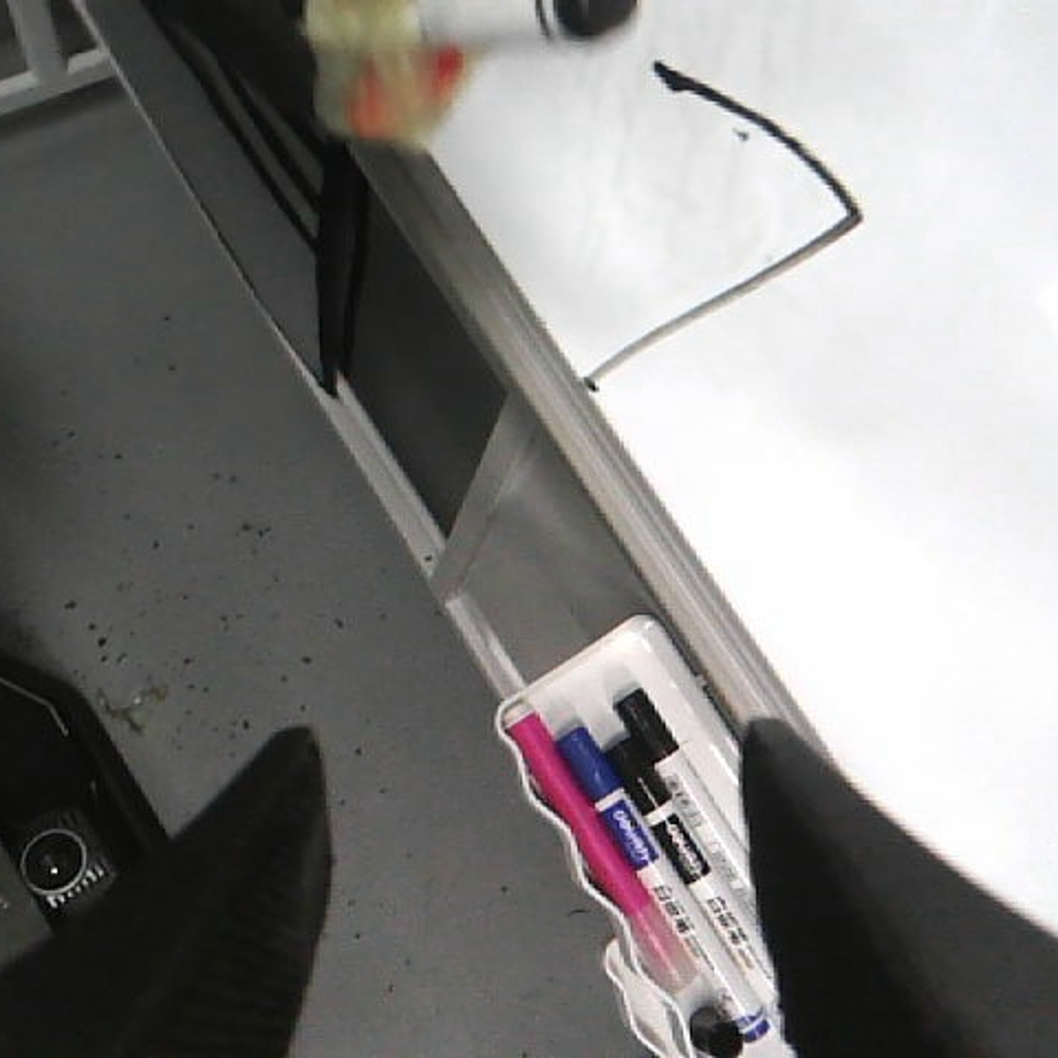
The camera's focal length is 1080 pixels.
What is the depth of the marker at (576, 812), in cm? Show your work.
True span ≈ 13.2 cm
Edges: (514, 708), (682, 988)
Span in the image = √((682 - 514)² + (988 - 708)²) = 327 px
Distance from the camera = focal length · true span / span in the image = 1080 · 13.2 / 327 = 43.6 cm
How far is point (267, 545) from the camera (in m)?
1.149
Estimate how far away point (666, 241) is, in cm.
31.9
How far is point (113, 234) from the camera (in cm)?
122.7
